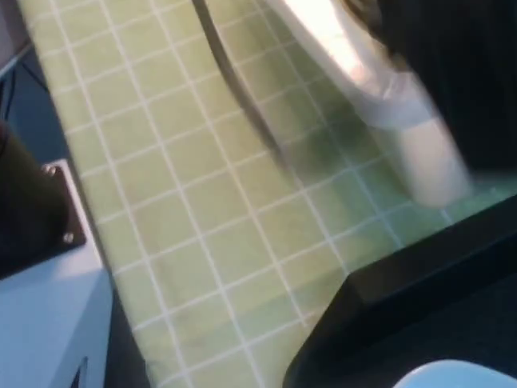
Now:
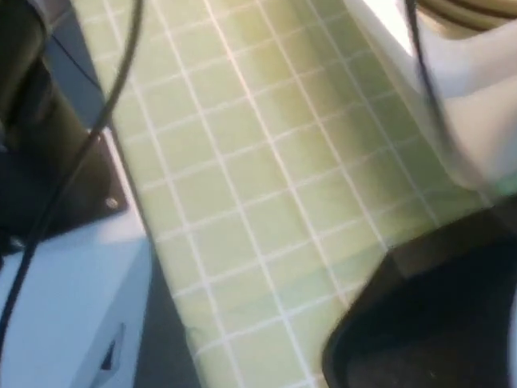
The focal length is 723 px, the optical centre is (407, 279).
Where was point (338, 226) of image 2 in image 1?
[300, 251]
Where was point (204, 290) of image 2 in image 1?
[165, 321]
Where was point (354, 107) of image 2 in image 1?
[314, 130]
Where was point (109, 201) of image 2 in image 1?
[66, 236]
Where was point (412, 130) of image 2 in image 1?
[373, 152]
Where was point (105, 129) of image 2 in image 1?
[63, 163]
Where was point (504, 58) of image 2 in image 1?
hidden
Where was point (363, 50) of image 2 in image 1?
[323, 73]
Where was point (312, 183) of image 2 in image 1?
[273, 209]
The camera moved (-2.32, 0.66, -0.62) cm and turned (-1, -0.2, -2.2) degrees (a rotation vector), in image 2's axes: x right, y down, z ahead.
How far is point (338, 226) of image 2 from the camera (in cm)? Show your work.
Match in image 1: (300, 251)
Lens distortion: small
With the camera's turn undone = (300, 251) rotated by (1, 0.2, 2.2) degrees = (304, 234)
Shift in x = 304 - 338 = -34 px
Pixels from centre = 304 - 407 = -103 px
Depth = (focal length · move right - pixels from centre · move ahead) / shift = (723 · (-2.32) - (-103) · (-0.62)) / (-34) = (-1677.36 - 63.86) / (-34) = -1741.22 / (-34) = 51.2 cm
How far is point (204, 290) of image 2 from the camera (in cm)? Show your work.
Match in image 1: (165, 321)
Lens distortion: small
With the camera's turn undone = (165, 321) rotated by (1, 0.2, 2.2) degrees = (167, 299)
Shift in x = 167 - 204 = -37 px
Pixels from centre = 167 - 407 = -240 px
Depth = (focal length · move right - pixels from centre · move ahead) / shift = (723 · (-2.32) - (-240) · (-0.62)) / (-37) = (-1677.36 - 148.8) / (-37) = -1826.16 / (-37) = 49.4 cm
